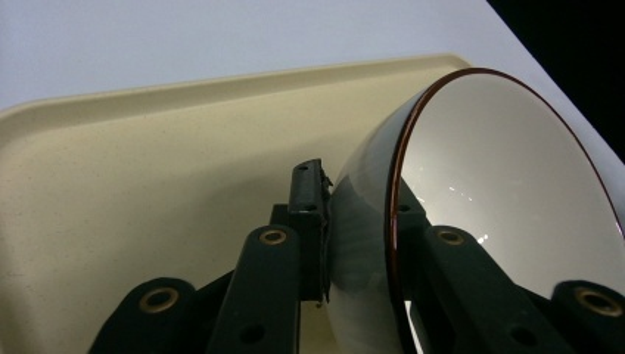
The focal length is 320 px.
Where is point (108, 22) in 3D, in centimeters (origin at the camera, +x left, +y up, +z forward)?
(11.2, 8.5, 17.4)

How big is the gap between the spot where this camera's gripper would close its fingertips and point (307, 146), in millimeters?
82

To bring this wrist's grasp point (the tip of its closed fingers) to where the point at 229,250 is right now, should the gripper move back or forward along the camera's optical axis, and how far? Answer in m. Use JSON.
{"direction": "forward", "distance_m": 0.034}

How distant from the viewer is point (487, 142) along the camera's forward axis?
0.167 meters

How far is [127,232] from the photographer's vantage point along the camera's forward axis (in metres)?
0.131

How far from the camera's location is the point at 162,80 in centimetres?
17.2

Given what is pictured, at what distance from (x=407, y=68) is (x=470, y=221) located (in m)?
0.153

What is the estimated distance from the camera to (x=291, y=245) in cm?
7.0

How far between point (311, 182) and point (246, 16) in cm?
17.7

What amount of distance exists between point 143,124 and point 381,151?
12.0 centimetres

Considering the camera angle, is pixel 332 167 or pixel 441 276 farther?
pixel 332 167

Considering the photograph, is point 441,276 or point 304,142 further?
point 304,142

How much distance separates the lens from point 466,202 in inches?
7.07

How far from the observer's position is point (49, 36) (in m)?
0.155

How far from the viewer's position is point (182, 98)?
163 millimetres

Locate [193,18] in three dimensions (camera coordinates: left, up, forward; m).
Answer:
(0.076, 0.101, 0.202)

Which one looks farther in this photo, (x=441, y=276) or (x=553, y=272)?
(x=553, y=272)

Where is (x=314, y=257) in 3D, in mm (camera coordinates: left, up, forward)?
(-1, -20, 82)

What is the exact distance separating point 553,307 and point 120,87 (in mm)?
187

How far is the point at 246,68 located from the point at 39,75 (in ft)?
0.341

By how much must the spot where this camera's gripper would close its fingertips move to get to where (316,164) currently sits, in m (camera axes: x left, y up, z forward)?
(0.009, 0.007, 0.007)

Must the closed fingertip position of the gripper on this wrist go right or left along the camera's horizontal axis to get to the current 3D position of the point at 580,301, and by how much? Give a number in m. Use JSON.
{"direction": "right", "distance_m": 0.039}

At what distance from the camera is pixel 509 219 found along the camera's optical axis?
17.5 centimetres

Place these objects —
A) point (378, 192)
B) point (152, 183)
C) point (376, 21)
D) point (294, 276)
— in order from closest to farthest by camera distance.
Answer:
1. point (294, 276)
2. point (378, 192)
3. point (152, 183)
4. point (376, 21)

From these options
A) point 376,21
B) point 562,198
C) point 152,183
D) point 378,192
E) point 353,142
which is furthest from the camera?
point 376,21

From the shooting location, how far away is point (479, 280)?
5.9 cm

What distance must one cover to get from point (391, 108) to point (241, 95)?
0.117 meters
